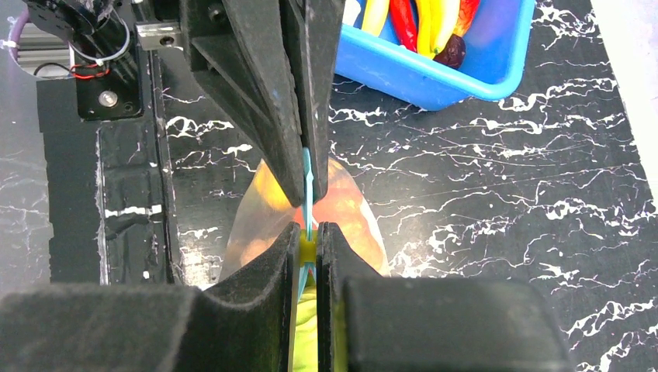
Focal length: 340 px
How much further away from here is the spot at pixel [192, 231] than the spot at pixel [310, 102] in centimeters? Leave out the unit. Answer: 27
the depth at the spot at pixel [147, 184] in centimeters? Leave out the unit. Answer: 40
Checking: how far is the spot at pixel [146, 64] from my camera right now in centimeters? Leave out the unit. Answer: 42
